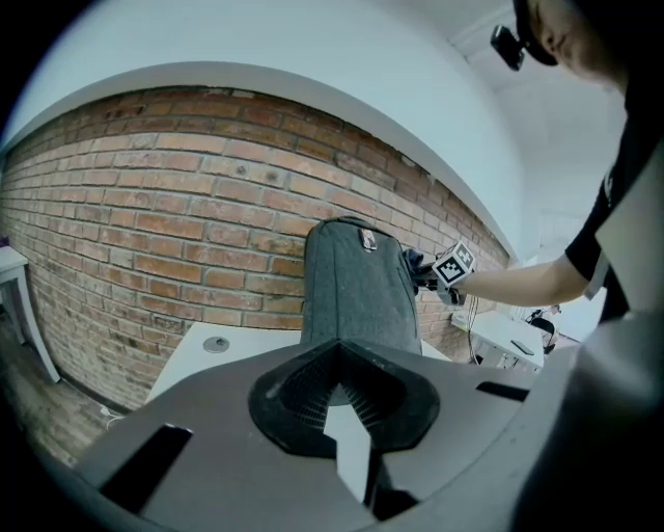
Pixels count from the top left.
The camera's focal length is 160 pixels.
1. How far off is the spot at pixel <239, 168> from whoever took this picture, in cm? Leave out the unit.
33.5
2. Tell me the distance from the viewpoint to the spot at pixel <396, 257>. Use cm. Leave out the unit.
40.0
3. Which is the more faraway one, the spot at pixel <209, 200> or the spot at pixel <365, 345>?
spot at pixel <209, 200>
4. Please report the distance between the lens and the spot at pixel <208, 268>. Use cm. Leave out the unit.
35.0
5. Tell me the distance from the camera to the spot at pixel <419, 224>. Use cm. Leave out the unit.
58.9
6. What's the range from the camera to the spot at pixel <280, 328>, in cm? Leave out the unit.
45.3
7. The spot at pixel <209, 200> to the spot at pixel <239, 168>, how far, in cm? Leave out the unit.
11.2
